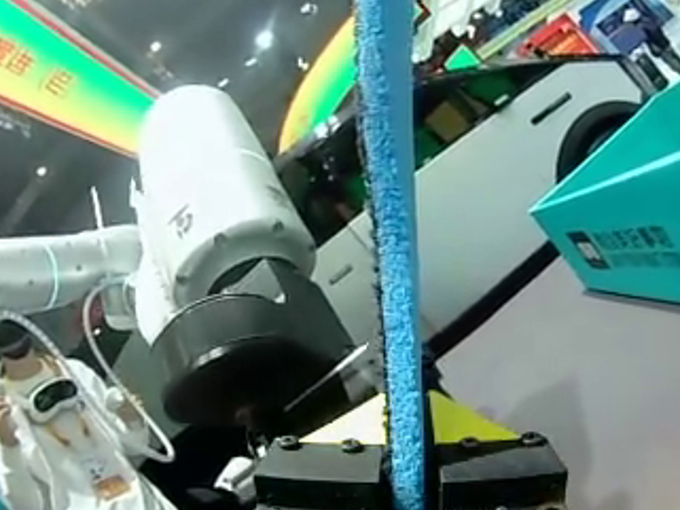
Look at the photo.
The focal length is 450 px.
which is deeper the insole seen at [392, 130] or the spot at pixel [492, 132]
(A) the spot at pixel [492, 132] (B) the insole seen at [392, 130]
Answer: (A)
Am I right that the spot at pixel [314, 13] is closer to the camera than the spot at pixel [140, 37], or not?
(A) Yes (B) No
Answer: (B)
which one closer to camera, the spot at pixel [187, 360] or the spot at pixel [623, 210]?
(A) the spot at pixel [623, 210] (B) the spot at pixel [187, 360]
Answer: (B)
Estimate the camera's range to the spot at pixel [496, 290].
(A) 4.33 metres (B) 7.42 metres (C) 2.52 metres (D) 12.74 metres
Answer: (C)
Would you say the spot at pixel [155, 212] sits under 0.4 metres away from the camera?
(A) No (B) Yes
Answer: (B)
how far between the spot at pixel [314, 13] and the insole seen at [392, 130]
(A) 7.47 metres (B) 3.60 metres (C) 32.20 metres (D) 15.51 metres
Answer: (A)
